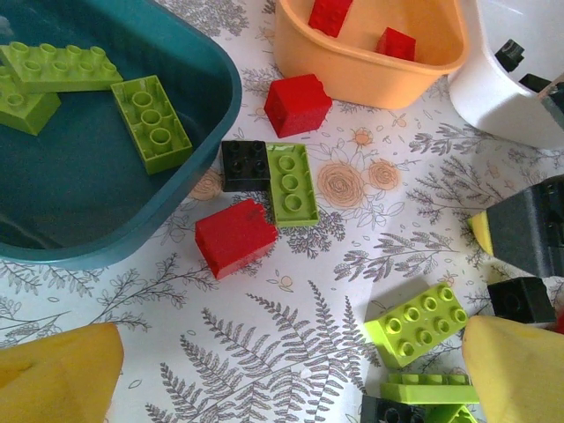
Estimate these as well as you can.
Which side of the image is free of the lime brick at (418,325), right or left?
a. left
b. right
a
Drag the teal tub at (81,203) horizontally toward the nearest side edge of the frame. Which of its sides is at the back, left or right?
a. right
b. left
a
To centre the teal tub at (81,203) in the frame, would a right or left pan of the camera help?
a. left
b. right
a
